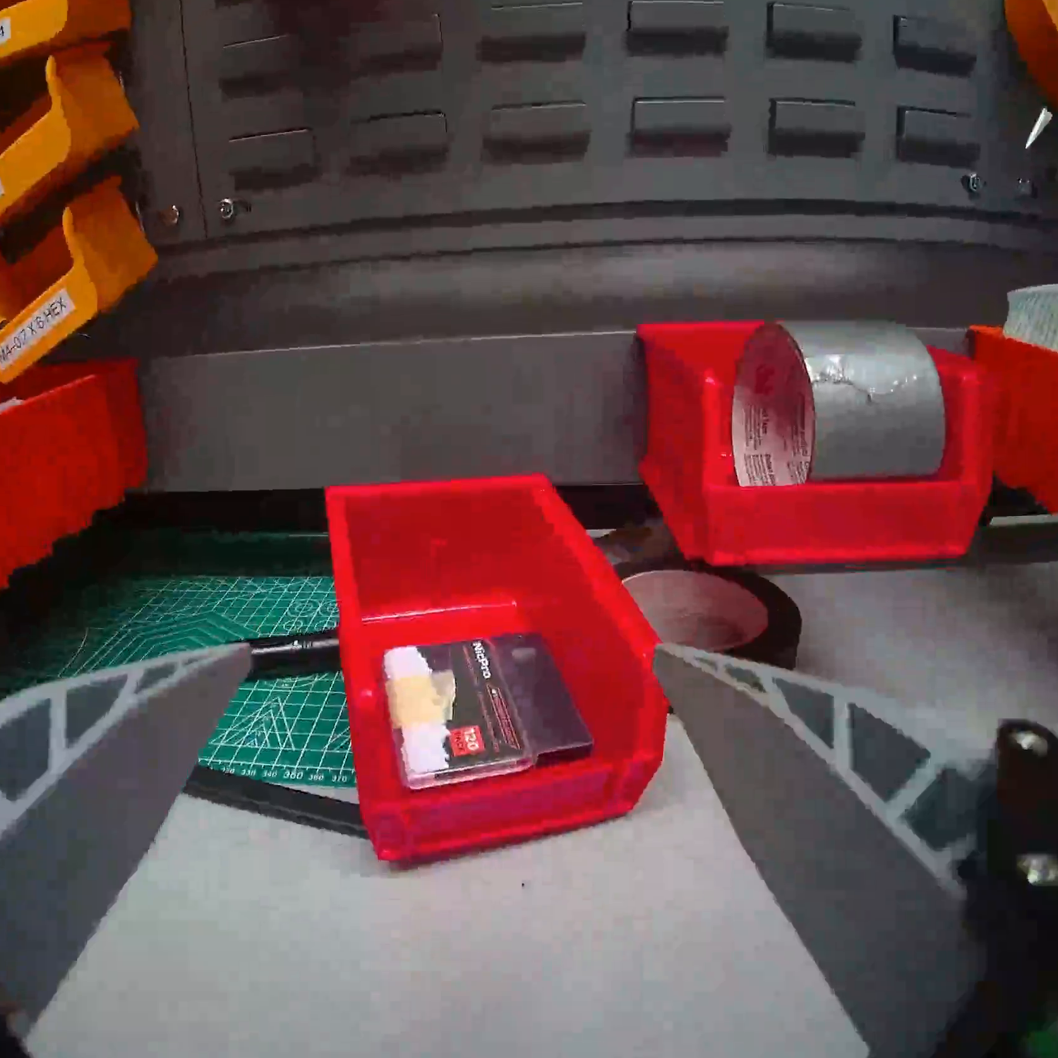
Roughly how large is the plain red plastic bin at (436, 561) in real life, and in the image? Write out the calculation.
Physical span ≈ 14.8 cm
Edge pixels: (478, 479), (523, 837)
Span in pixels = √((523 − 478)² + (837 − 479)²) = 361 px
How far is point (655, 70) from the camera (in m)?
0.285
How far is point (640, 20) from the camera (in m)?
0.275
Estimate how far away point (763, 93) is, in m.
0.283
